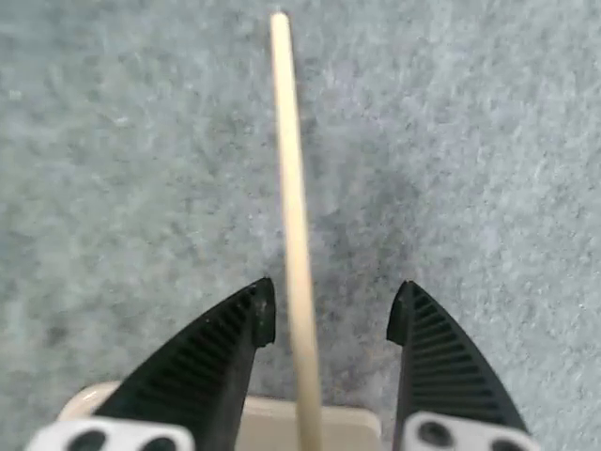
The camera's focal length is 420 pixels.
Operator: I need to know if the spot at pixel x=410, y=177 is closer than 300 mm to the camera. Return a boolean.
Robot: True
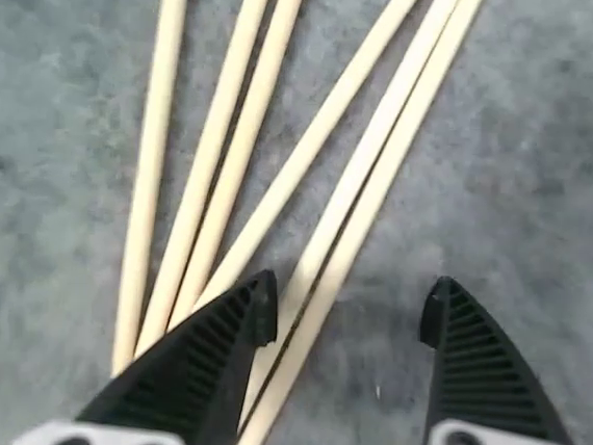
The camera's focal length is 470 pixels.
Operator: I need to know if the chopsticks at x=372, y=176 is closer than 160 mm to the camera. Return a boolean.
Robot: True
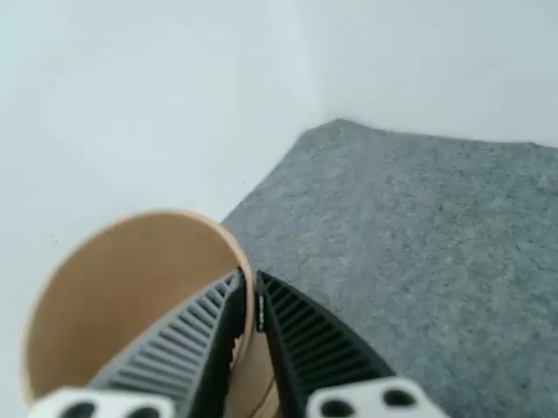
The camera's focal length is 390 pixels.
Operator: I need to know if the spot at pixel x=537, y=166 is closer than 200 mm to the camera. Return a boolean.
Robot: False
